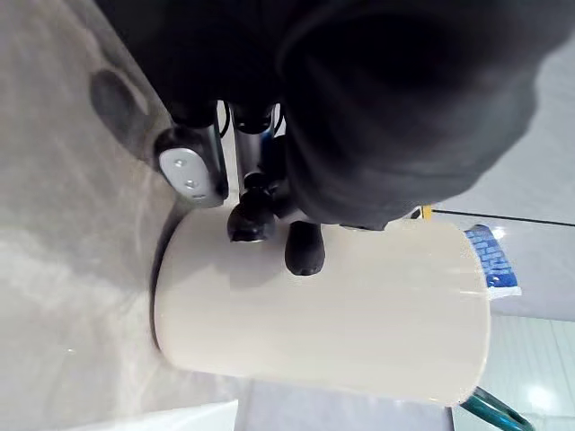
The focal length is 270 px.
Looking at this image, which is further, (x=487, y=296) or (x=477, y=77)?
(x=487, y=296)

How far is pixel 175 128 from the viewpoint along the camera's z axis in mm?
83

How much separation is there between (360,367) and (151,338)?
0.080 metres

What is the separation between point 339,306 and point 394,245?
35 mm

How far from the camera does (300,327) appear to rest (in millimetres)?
107

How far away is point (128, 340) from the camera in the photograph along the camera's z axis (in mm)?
85

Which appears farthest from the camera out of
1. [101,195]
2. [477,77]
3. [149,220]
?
[149,220]

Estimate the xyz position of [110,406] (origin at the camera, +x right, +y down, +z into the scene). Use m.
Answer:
(-0.053, 0.052, 0.077)

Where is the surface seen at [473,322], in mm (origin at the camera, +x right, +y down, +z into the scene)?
(68, 37, 104)

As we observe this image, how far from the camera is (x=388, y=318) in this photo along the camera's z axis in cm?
10.7

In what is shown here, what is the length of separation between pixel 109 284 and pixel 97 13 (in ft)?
0.222

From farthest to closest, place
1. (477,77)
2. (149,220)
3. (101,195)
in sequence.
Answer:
1. (149,220)
2. (101,195)
3. (477,77)

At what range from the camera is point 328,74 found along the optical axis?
0.159ft

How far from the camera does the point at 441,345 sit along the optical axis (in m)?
0.105

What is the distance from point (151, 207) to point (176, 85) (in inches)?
1.70

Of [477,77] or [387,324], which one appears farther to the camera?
[387,324]

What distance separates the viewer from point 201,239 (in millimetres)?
117

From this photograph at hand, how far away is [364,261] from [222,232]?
0.062m

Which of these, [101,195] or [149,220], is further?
[149,220]

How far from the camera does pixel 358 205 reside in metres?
0.069

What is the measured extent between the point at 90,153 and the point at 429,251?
4.73 inches

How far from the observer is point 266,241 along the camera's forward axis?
0.367 feet

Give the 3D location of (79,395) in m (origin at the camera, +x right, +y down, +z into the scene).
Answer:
(-0.052, 0.041, 0.065)
